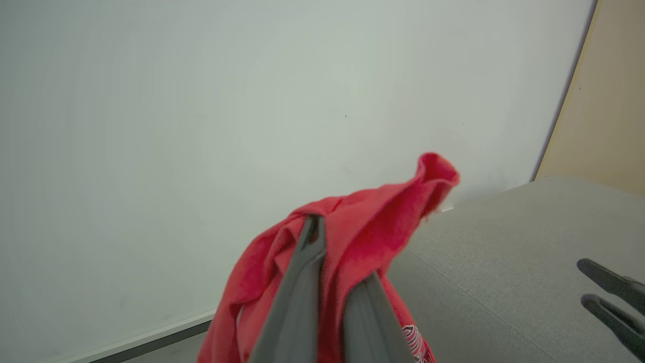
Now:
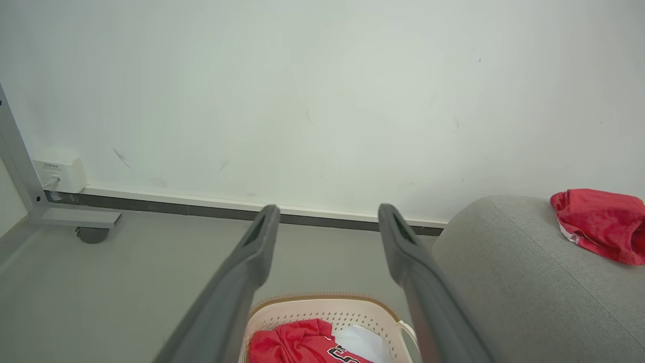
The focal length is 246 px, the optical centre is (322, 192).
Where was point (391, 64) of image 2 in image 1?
[269, 146]
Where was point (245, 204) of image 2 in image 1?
[167, 330]
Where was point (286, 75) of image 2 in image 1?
[162, 190]
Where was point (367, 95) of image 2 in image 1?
[256, 179]
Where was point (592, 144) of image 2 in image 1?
[462, 145]
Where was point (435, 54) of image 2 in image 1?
[305, 125]
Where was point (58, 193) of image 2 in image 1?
out of view
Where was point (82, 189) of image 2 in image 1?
out of view
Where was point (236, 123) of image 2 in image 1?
[122, 255]
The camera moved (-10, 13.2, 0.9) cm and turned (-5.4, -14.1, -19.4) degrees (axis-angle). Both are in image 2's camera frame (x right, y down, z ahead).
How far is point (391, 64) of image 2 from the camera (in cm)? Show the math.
Same point in image 1: (269, 146)
Lens distortion: small
Corrected for the turn = (269, 146) rotated by (5.4, 14.1, 19.4) degrees = (351, 118)
Parallax in y = 118 - 64 = 54 px
Pixels from centre = 118 - 192 = -74 px
Depth = (focal length · move down - pixels from centre · move ahead) / parallax = (246 · 13.2 - (-74) · 0.9) / 54 = (3247.2 - (-66.6)) / 54 = 3313.8 / 54 = 61.4 cm
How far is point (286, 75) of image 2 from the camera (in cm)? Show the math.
Same point in image 1: (162, 190)
Lens distortion: small
Corrected for the turn = (162, 190) rotated by (5.4, 14.1, 19.4) degrees = (247, 130)
Parallax in y = 130 - 75 = 55 px
Pixels from centre = 130 - 192 = -62 px
Depth = (focal length · move down - pixels from centre · move ahead) / parallax = (246 · 13.2 - (-62) · 0.9) / 55 = (3247.2 - (-55.8)) / 55 = 3303 / 55 = 60.1 cm
